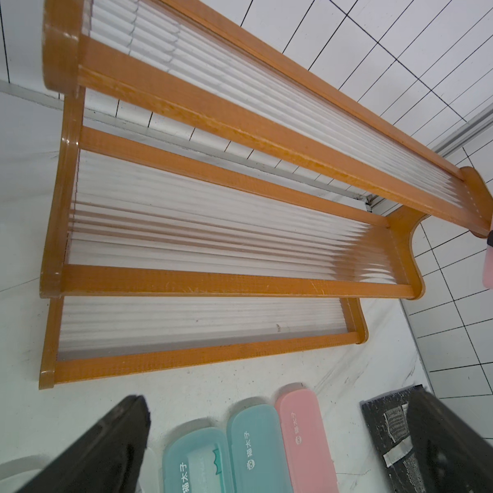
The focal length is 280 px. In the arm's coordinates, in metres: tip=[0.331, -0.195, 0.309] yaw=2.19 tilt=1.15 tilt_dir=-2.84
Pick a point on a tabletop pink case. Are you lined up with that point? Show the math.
Tabletop pink case: pixel (312, 473)
Going straight down, the gripper lands at: (108, 429)
Error right in the image ≈ 0.285 m
Error up in the image ≈ -0.047 m
Image right, in the arm's axes = (cos(yaw), sin(yaw)) = (cos(2.19), sin(2.19)) = (-0.580, 0.814)
Image up, in the arm's axes = (-sin(yaw), cos(yaw)) = (-0.814, -0.580)
Move = error right × image right + error up × image up = 0.285 × (-0.580, 0.814) + (-0.047) × (-0.814, -0.580) = (-0.127, 0.259) m
New position = tip + move = (0.331, -0.195) + (-0.127, 0.259) = (0.204, 0.064) m
Length of the move = √((-0.127)² + 0.259²) = 0.288 m
Lined up (within 0.02 m)? 0.288 ≥ 0.02, so no
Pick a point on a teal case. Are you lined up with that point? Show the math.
Teal case: pixel (260, 469)
Going straight down, the gripper lands at: (108, 429)
Error right in the image ≈ 0.191 m
Error up in the image ≈ -0.039 m
Image right, in the arm's axes = (cos(yaw), sin(yaw)) = (cos(2.19), sin(2.19)) = (-0.580, 0.814)
Image up, in the arm's axes = (-sin(yaw), cos(yaw)) = (-0.814, -0.580)
Move = error right × image right + error up × image up = 0.191 × (-0.580, 0.814) + (-0.039) × (-0.814, -0.580) = (-0.079, 0.178) m
New position = tip + move = (0.331, -0.195) + (-0.079, 0.178) = (0.252, -0.017) m
Length of the move = √((-0.079)² + 0.178²) = 0.195 m
Lined up (within 0.02 m)? 0.195 ≥ 0.02, so no
